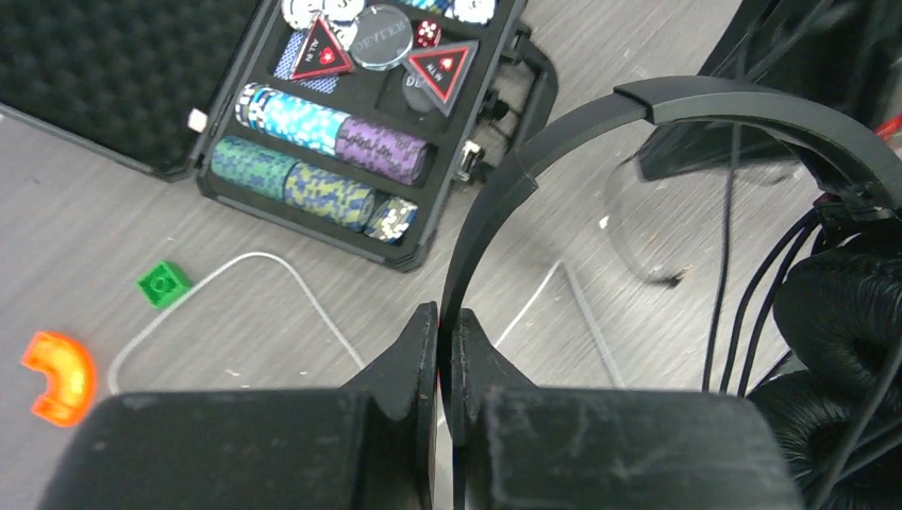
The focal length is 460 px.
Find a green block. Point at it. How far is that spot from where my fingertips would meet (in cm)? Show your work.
Where the fingertips would meet: pixel (443, 313), depth ≈ 14.9 cm
Green block: pixel (162, 284), depth ≈ 42.0 cm
Forward = object depth − fingertip depth = 42.0 − 14.9 = 27.1 cm
Right of the fingertips ≈ -26.3 cm
Down from the fingertips ≈ 0.6 cm
Total distance = √(forward² + right² + down²) = √(27.1² + (-26.3)² + 0.6²) = 37.8 cm
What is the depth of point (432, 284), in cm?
42.4
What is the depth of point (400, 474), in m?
0.054
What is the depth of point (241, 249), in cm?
43.8
